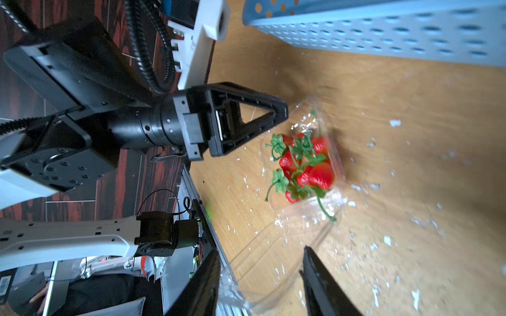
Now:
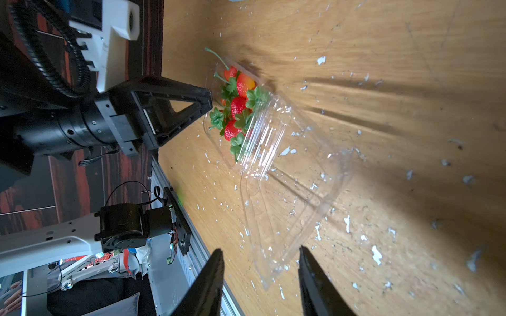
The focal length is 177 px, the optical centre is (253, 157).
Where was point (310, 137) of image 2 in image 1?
[374, 194]
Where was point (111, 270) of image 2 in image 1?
[125, 266]
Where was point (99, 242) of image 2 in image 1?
[136, 246]
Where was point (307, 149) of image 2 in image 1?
[369, 206]
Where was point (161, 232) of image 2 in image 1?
[186, 245]
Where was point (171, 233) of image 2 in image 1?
[196, 247]
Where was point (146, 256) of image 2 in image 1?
[163, 261]
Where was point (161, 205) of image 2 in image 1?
[189, 216]
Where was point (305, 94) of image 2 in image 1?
[371, 151]
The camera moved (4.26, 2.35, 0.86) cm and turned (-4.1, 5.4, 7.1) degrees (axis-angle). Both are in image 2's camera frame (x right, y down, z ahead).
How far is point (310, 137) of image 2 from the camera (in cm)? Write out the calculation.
Match in image 1: (374, 194)
Lens distortion: small
With the camera's turn undone = (374, 194) rotated by (4.1, -5.4, -7.1) degrees = (353, 166)
Parallax in x = 353 - 310 = 43 px
Pixels from centre = 353 - 253 = 100 px
Depth = (focal length * move right - pixels from centre * move ahead) / parallax = (177 * 4.26 - 100 * 0.86) / 43 = (754.02 - 86) / 43 = 668.02 / 43 = 15.5 cm
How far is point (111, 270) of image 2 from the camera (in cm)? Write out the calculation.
Match in image 1: (125, 266)
Lens distortion: small, but non-square pixels can throw off triangulation
Estimated depth: about 112.4 cm
